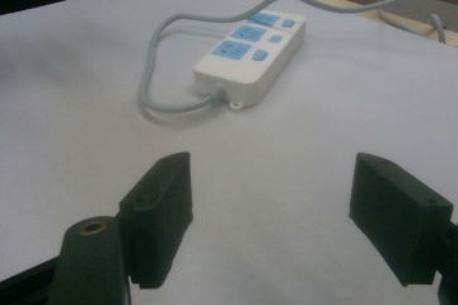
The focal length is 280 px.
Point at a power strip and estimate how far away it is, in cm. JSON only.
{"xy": [241, 66], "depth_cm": 27.1}
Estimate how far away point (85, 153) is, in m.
0.239
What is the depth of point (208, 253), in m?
0.180
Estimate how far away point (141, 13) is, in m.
0.428
